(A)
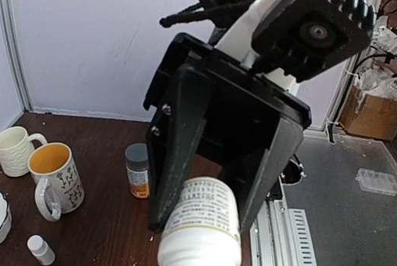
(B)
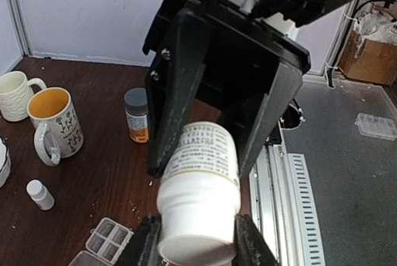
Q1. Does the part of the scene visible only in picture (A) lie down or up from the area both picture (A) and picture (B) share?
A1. Up.

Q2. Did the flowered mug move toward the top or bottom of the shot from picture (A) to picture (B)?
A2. Top.

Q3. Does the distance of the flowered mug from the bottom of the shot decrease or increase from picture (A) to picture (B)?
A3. Increase.

